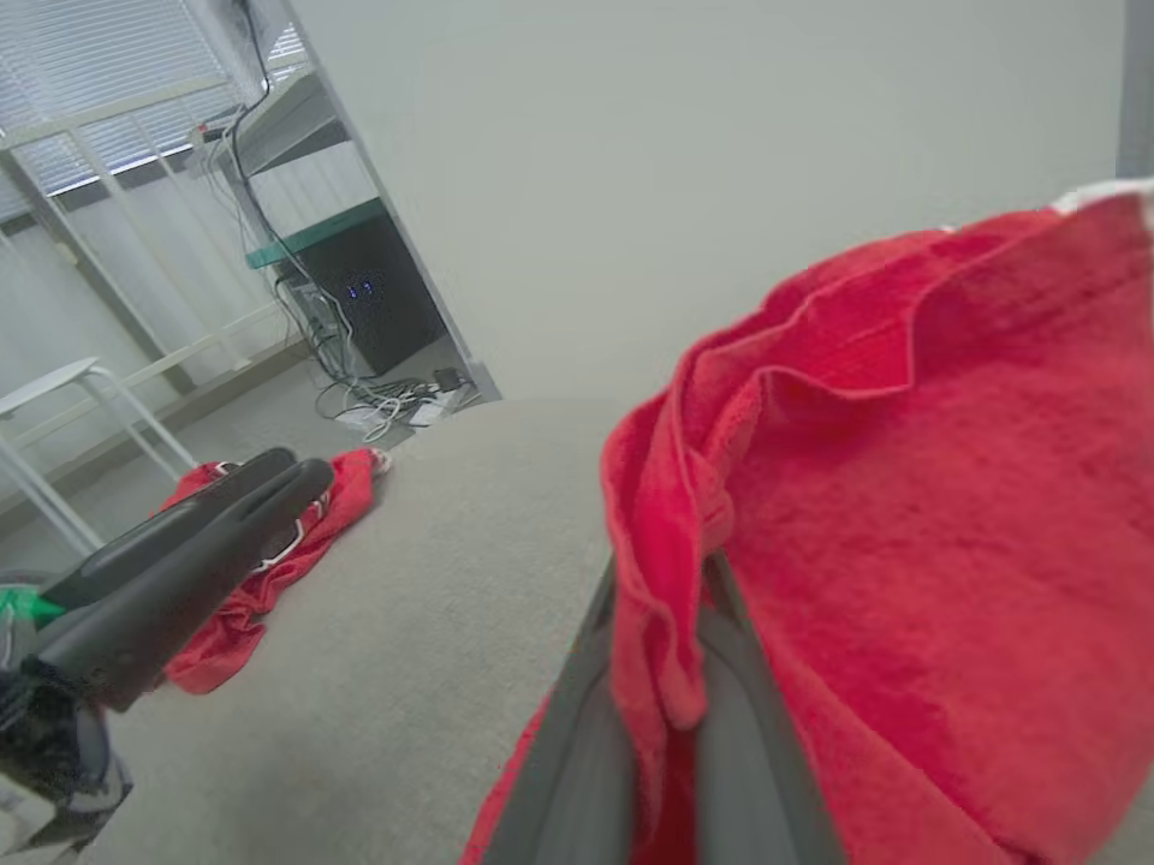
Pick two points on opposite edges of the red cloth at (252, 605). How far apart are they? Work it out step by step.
True size ≈ 21.2 cm
Edge pixels: (185, 690), (376, 452)
Size in pixels = √((376 − 185)² + (690 − 452)²) = 305 px
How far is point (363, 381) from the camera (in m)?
2.056
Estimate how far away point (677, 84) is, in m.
0.601
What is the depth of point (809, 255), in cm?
63.4
